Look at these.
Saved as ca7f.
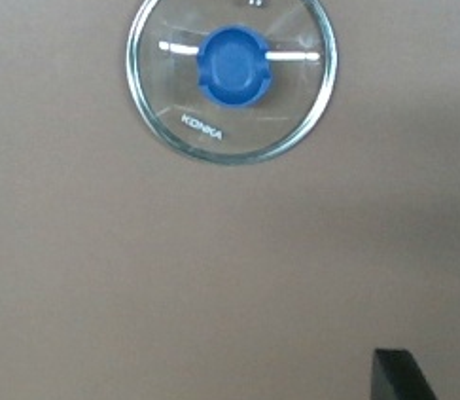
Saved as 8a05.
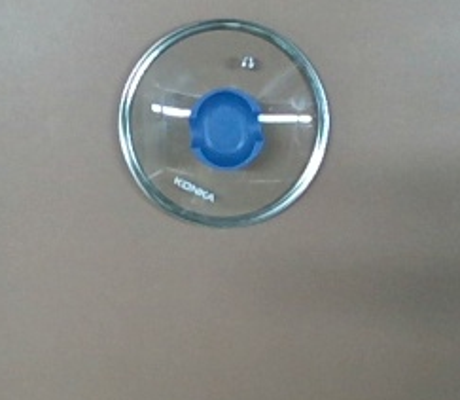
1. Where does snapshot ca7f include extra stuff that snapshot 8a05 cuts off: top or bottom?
Bottom.
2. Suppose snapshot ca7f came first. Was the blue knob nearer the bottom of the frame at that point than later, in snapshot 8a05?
No.
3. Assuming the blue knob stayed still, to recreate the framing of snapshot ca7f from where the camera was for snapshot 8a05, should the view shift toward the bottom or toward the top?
Toward the bottom.
